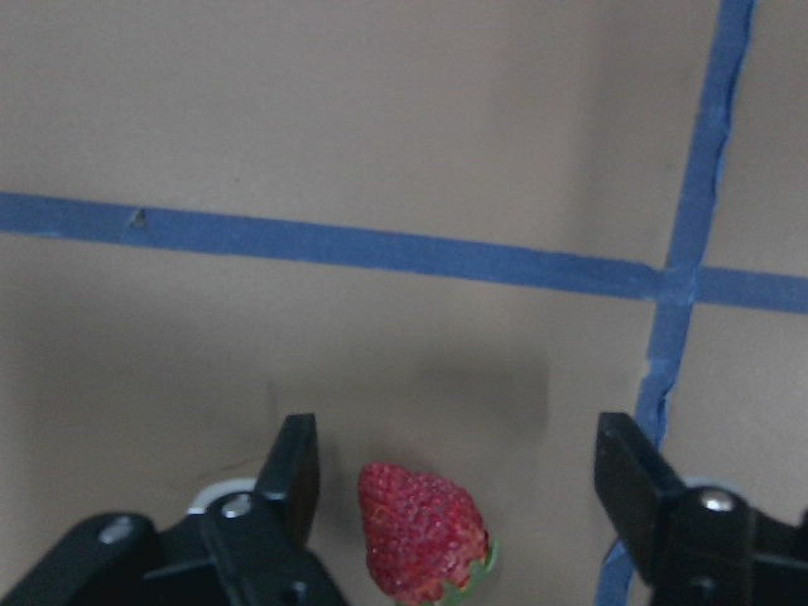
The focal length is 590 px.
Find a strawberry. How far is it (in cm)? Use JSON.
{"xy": [431, 549], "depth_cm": 13.6}
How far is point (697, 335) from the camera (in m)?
0.16
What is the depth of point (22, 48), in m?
0.14
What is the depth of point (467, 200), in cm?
14.6
